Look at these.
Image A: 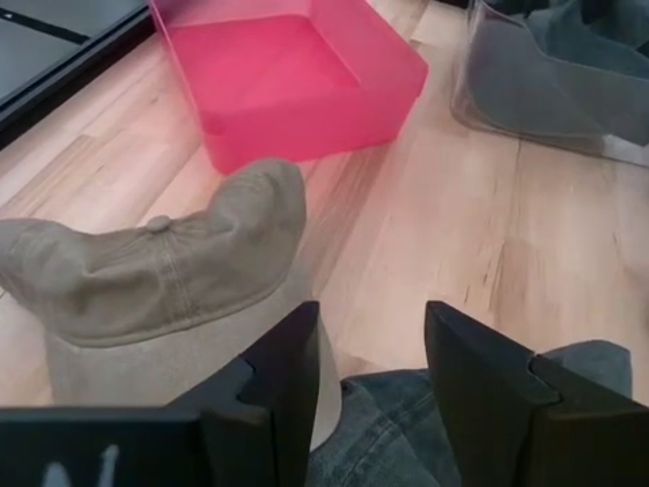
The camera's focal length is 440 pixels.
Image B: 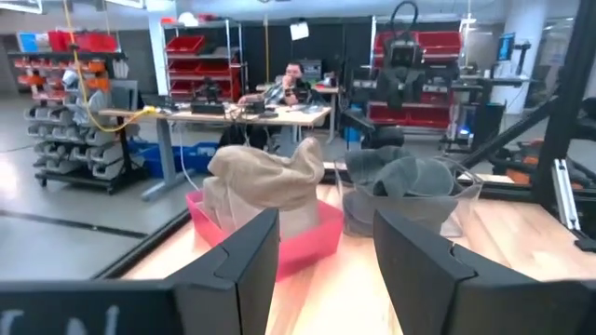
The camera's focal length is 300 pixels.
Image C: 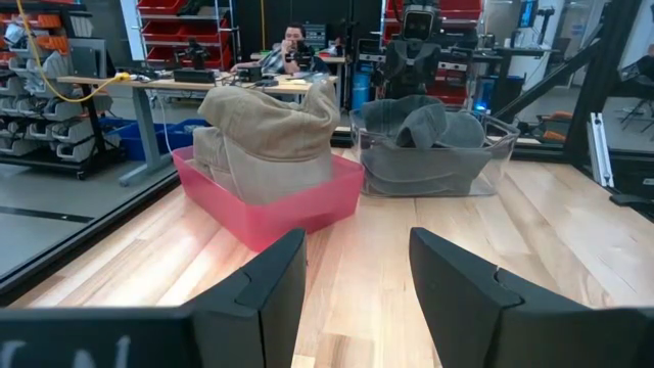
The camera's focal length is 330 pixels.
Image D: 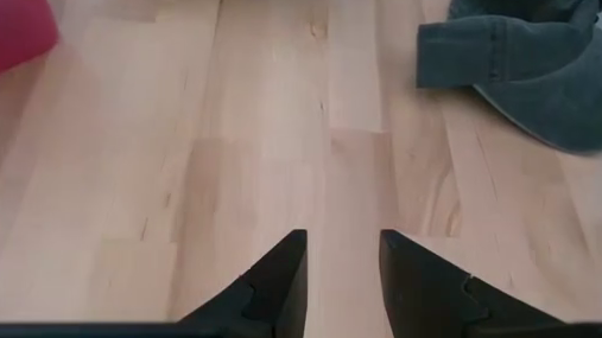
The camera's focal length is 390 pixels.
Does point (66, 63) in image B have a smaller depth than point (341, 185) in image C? No.
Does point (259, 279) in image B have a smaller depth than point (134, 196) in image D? Yes.
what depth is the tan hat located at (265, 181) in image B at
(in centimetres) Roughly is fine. Approx. 46 centimetres.
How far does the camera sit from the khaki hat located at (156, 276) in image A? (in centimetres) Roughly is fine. Approx. 20 centimetres.
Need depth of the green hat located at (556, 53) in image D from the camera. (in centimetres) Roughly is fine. Approx. 29 centimetres.
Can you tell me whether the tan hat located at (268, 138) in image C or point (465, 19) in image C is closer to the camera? The tan hat located at (268, 138) in image C.
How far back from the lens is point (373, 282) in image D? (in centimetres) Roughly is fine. Approx. 23 centimetres.
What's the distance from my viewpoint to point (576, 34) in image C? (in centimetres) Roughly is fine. Approx. 344 centimetres.
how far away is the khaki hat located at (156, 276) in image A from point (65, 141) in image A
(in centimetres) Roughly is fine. Approx. 23 centimetres.
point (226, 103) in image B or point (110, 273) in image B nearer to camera Point (110, 273) in image B.
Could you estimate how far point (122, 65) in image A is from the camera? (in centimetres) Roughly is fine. Approx. 43 centimetres.
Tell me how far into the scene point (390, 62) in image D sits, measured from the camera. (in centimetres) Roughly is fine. Approx. 32 centimetres.
